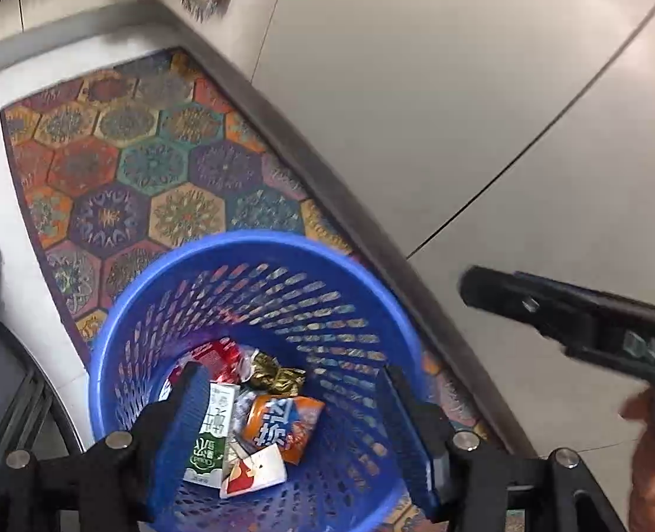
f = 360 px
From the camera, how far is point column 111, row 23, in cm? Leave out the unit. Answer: 64.6
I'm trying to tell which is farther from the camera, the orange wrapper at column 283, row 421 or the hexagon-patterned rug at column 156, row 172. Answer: hexagon-patterned rug
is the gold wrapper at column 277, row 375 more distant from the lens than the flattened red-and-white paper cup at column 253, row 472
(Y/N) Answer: Y
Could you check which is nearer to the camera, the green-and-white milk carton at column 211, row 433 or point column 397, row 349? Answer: point column 397, row 349
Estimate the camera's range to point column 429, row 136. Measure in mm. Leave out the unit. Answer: 410
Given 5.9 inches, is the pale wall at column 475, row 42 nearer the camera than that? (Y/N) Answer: N
